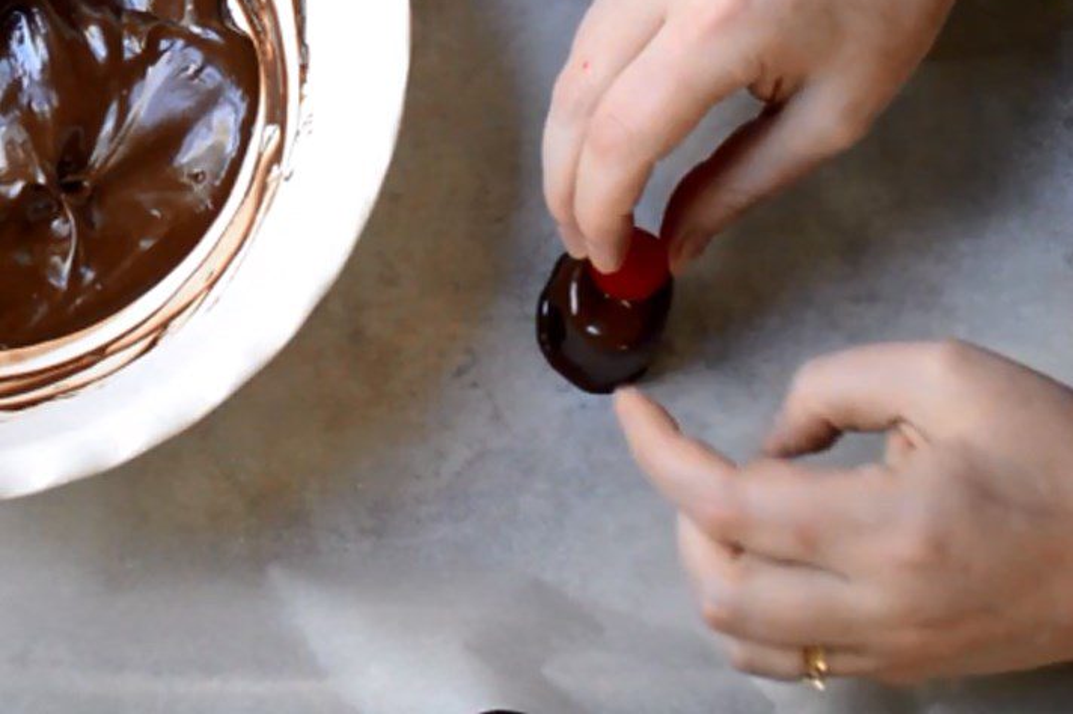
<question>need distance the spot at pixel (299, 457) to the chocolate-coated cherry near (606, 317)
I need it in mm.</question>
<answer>Roughly 89 mm.</answer>
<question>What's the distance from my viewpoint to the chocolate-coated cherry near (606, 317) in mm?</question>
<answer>Roughly 635 mm.</answer>
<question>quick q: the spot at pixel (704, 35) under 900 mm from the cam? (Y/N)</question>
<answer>Y.</answer>
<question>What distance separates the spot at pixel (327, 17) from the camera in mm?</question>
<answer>Roughly 637 mm.</answer>
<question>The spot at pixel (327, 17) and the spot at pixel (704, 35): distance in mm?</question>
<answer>Roughly 105 mm.</answer>
